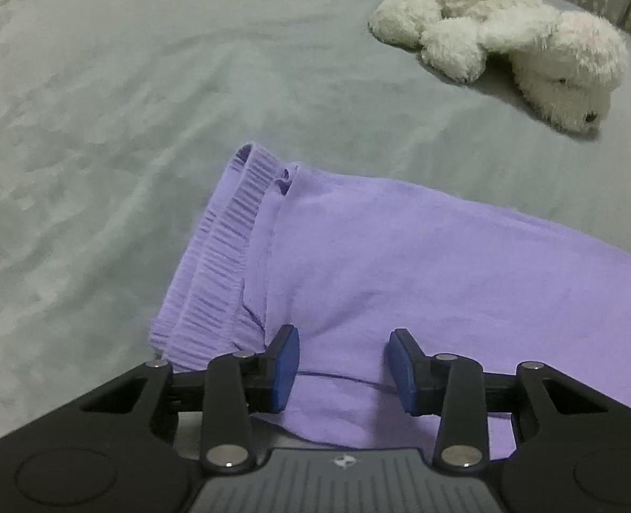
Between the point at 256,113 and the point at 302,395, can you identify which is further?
the point at 256,113

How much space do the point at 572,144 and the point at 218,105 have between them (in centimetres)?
30.9

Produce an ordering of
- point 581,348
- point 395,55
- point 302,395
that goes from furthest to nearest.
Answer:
point 395,55 → point 581,348 → point 302,395

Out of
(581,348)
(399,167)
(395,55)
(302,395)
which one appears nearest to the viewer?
(302,395)

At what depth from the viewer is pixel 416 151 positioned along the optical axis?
253mm

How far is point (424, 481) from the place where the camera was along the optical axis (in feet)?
0.168

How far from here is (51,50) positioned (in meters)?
0.306

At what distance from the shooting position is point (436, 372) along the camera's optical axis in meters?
0.107

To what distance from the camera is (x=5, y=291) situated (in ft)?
0.508

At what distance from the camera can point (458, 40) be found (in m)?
0.308

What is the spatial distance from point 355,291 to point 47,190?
188 millimetres

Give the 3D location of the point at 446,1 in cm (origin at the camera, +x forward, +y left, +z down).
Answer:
(36.1, -14.3, -28.5)

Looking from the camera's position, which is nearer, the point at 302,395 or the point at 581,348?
the point at 302,395

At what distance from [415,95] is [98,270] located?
264 millimetres

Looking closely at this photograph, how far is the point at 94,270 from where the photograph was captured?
0.556ft

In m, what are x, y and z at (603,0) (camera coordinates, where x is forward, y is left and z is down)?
(1.382, -1.531, -1.381)

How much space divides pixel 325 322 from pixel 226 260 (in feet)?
0.157

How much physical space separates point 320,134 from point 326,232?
9.5 centimetres

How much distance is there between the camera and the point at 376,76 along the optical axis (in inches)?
12.15

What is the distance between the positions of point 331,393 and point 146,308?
0.285ft

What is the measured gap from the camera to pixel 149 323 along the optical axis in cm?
16.0

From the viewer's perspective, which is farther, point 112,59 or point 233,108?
point 112,59

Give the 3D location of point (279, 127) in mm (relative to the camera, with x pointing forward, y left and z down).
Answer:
(249, 24, -84)
